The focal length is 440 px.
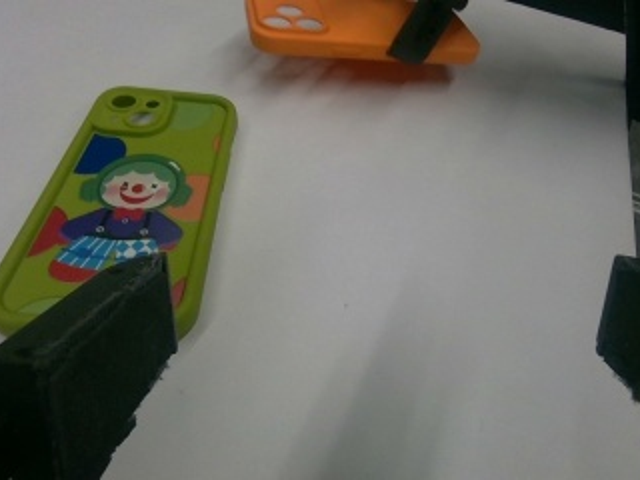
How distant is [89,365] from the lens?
6.4 centimetres

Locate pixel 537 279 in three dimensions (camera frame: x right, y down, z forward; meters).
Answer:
(0.107, 0.019, 0.207)

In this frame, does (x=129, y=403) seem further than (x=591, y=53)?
No

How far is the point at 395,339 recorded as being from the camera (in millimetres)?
181

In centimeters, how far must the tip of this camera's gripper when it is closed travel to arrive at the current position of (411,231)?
11.2

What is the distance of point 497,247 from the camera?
21.8cm

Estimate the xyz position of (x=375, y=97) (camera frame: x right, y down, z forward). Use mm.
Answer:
(38, -97, 294)

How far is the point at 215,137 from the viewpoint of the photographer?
0.236 meters

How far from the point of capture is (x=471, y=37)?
279 millimetres

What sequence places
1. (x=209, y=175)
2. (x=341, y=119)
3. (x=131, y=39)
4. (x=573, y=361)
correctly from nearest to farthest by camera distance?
(x=573, y=361), (x=209, y=175), (x=341, y=119), (x=131, y=39)

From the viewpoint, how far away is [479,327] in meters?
0.188

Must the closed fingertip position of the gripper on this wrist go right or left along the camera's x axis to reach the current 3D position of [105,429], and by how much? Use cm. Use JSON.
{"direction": "left", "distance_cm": 5.0}

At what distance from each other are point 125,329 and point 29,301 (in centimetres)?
12.0

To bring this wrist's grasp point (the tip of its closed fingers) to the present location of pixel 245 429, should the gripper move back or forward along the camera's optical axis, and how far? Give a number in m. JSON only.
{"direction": "forward", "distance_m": 0.041}

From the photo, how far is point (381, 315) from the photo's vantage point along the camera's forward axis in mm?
187

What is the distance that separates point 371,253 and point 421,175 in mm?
68

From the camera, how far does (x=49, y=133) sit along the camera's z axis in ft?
0.794

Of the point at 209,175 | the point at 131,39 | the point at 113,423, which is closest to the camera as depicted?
the point at 113,423

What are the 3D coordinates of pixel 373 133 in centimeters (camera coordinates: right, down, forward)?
(3.3, -6.6, 26.8)

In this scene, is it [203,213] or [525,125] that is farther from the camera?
[525,125]

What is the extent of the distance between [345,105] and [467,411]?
20.1 centimetres

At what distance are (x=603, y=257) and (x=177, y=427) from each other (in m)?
0.218

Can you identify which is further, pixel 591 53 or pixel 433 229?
pixel 591 53

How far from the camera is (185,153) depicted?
0.225 metres

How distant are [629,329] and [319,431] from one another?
110mm

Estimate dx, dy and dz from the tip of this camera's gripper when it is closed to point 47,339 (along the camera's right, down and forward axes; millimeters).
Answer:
(-54, 6, -52)

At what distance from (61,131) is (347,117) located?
16.2 cm
